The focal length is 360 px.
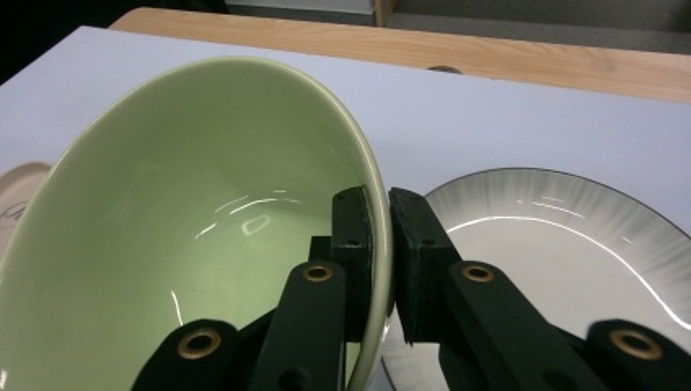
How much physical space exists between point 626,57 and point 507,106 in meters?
0.145

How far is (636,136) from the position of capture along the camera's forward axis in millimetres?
265

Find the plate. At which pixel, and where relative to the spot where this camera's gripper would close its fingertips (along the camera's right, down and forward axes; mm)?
[563, 237], offset (127, 20, 107)

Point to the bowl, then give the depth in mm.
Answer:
[186, 245], 132 mm

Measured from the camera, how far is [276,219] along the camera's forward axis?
0.461ft

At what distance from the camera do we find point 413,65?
1.246 ft

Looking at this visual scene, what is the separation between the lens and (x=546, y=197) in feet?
0.734

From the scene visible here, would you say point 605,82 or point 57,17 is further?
point 57,17

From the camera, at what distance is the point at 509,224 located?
0.229 metres

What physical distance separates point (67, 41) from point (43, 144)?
0.236 meters

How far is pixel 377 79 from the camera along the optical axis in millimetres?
352

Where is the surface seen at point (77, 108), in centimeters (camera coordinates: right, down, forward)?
(-31.4, -10.2, 41.2)

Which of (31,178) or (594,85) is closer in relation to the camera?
(594,85)

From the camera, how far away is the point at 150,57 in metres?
0.452

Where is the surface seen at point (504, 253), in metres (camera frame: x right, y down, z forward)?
(0.101, 0.037, 0.224)

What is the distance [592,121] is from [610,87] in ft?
0.235

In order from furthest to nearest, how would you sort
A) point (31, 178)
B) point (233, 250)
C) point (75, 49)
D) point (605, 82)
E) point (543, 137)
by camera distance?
1. point (75, 49)
2. point (31, 178)
3. point (605, 82)
4. point (543, 137)
5. point (233, 250)

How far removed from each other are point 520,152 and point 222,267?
237mm

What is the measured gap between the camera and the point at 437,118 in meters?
0.309
